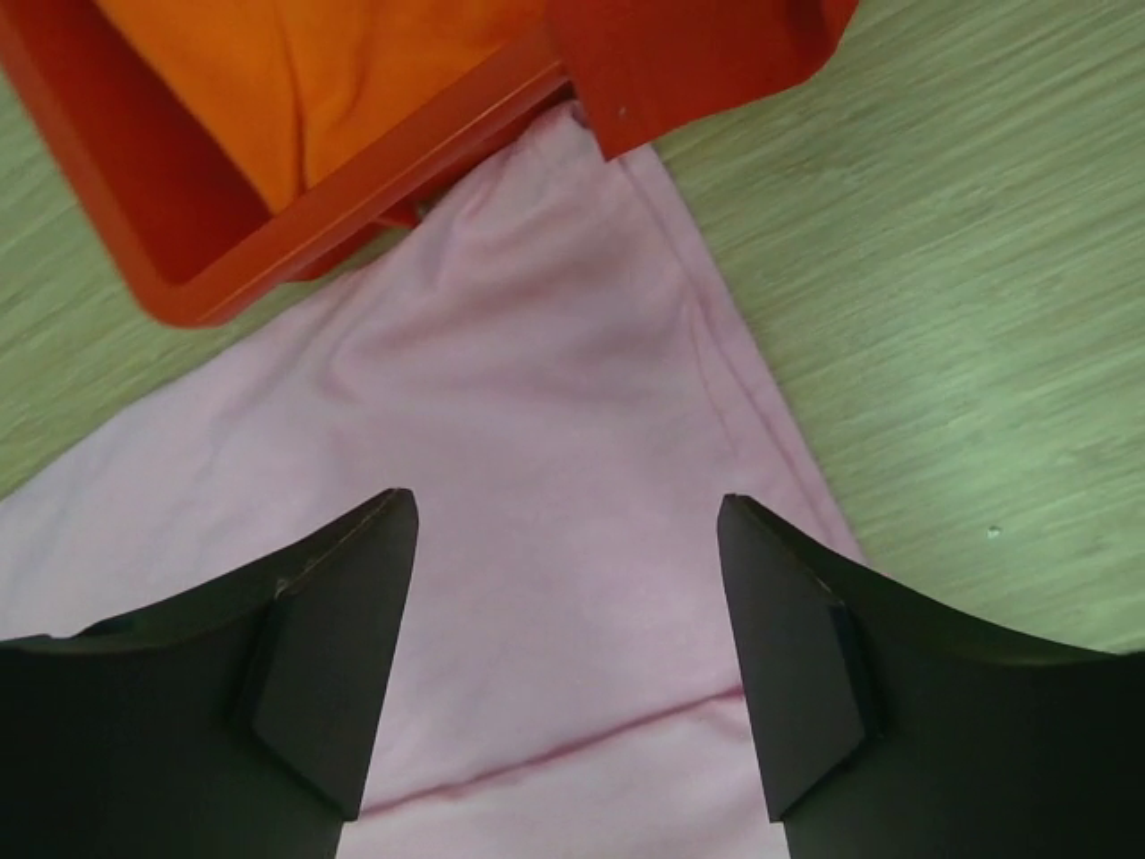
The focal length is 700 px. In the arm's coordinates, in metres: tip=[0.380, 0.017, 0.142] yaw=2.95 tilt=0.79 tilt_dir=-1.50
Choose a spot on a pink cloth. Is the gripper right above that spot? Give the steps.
Pink cloth: at (546, 367)
Where the gripper would land: (650, 437)
Gap right in the picture ≈ -0.041 m
Gap up in the picture ≈ 0.027 m
Picture right, in the arm's axes = (cos(yaw), sin(yaw)) = (cos(2.95), sin(2.95)) = (-0.982, 0.190)
Picture up, in the arm's axes = (-sin(yaw), cos(yaw)) = (-0.190, -0.982)
Move = gap right × picture right + gap up × picture up = -0.041 × (-0.982, 0.190) + 0.027 × (-0.190, -0.982) = (0.035, -0.034) m
New position = tip + move = (0.380, 0.017) + (0.035, -0.034) = (0.415, -0.017) m
Length of the move = √(0.035² + (-0.034)²) = 0.049 m
Lined up (within 0.02 m)? 0.049 ≥ 0.02, so no
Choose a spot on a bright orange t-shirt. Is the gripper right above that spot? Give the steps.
Bright orange t-shirt: at (296, 81)
Where the gripper would land: (650, 437)
Gap right in the picture ≈ -0.114 m
Gap up in the picture ≈ 0.124 m
Picture right, in the arm's axes = (cos(yaw), sin(yaw)) = (cos(2.95), sin(2.95)) = (-0.982, 0.190)
Picture up, in the arm's axes = (-sin(yaw), cos(yaw)) = (-0.190, -0.982)
Move = gap right × picture right + gap up × picture up = -0.114 × (-0.982, 0.190) + 0.124 × (-0.190, -0.982) = (0.088, -0.143) m
New position = tip + move = (0.380, 0.017) + (0.088, -0.143) = (0.468, -0.126) m
Length of the move = √(0.088² + (-0.143)²) = 0.168 m
Lined up (within 0.02 m)? 0.168 ≥ 0.02, so no
